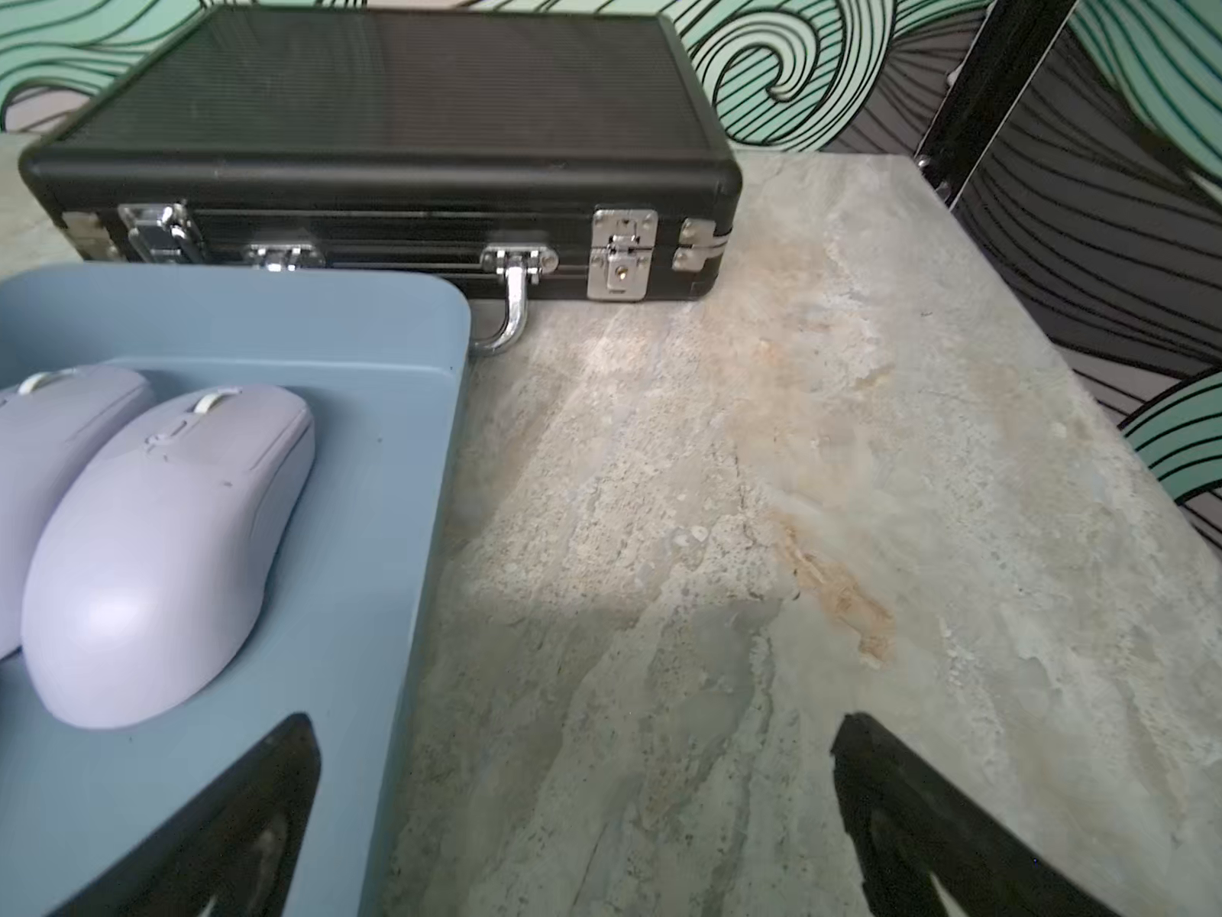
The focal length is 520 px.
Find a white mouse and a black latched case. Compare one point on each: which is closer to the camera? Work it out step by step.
White mouse: pixel (143, 590), depth: about 14.5 cm
Black latched case: pixel (454, 144), depth: about 22.8 cm
Comparison: 14.5 < 22.8
Answer: white mouse
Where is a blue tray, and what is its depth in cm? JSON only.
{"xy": [357, 338], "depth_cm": 22.1}
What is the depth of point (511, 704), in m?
0.157
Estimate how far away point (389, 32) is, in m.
0.312
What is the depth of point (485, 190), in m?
0.215
